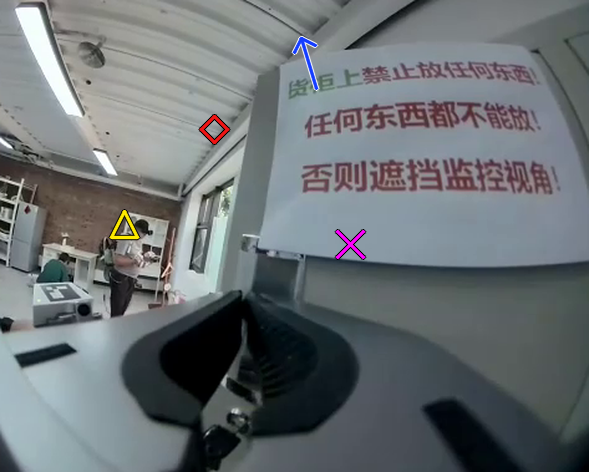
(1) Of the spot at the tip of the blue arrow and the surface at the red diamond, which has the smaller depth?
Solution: The spot at the tip of the blue arrow
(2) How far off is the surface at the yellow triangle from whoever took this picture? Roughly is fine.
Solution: 3242 mm
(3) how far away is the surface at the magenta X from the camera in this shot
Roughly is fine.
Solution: 95 mm
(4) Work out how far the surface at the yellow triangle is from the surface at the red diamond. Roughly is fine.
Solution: 3489 mm
